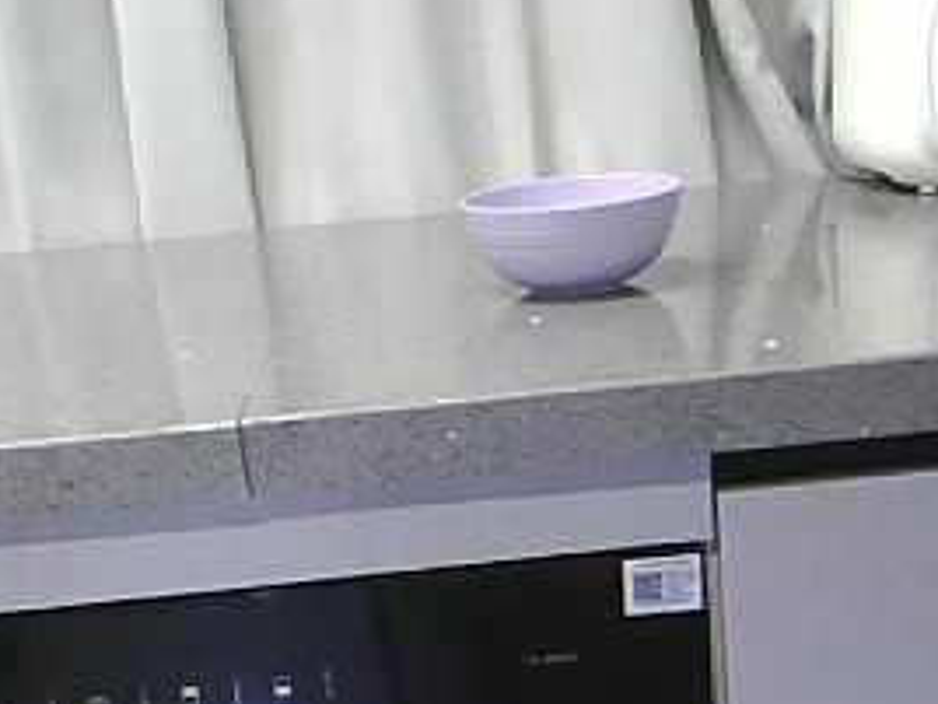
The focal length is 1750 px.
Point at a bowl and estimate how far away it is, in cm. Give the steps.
Position in the image: (579, 232)
Endpoints: (476, 242), (668, 226)
Apparent size = sqrt((668 - 476)^2 + (242 - 226)^2) = 193 px
Real size ≈ 11.3 cm
Depth = focal length * real size / apparent size = 1750 * 11.3 / 193 = 102.5 cm
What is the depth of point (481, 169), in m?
1.452
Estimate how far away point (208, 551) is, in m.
0.876
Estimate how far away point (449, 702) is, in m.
0.916
